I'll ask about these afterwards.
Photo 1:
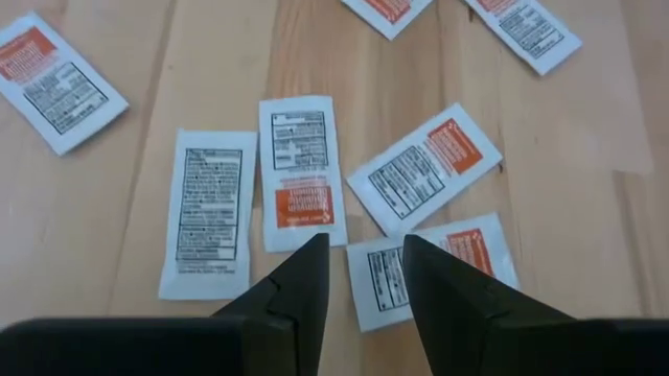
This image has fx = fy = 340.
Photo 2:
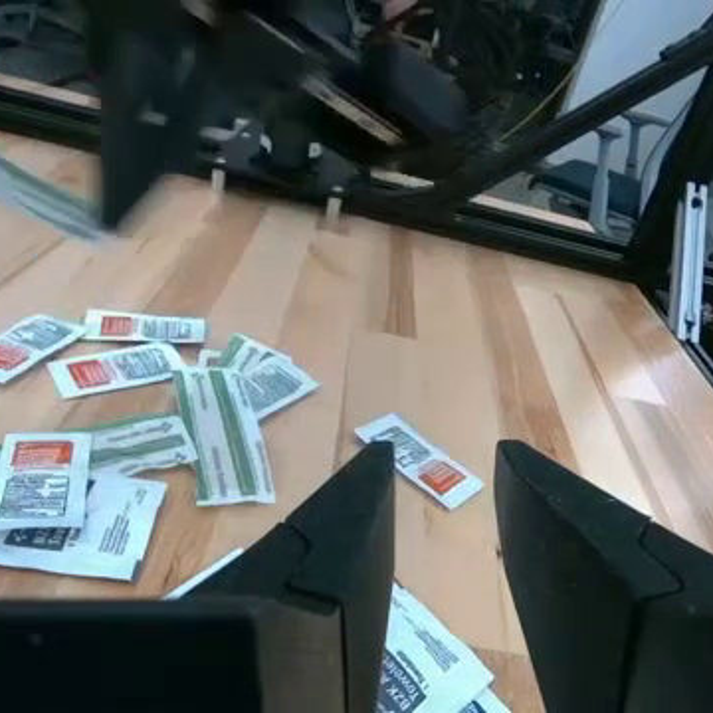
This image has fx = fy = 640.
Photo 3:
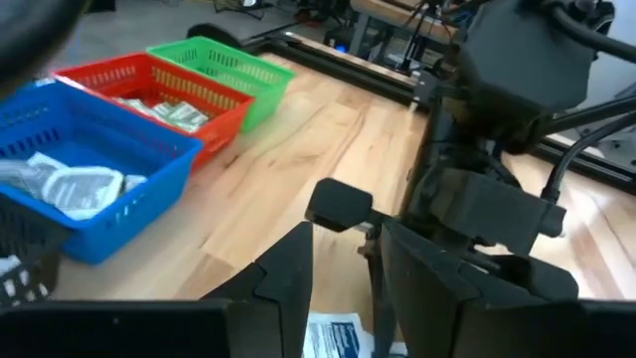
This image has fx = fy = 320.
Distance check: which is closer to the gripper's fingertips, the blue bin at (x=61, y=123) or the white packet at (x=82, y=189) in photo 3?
white packet

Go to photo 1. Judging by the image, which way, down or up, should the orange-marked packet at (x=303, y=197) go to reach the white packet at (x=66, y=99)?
up

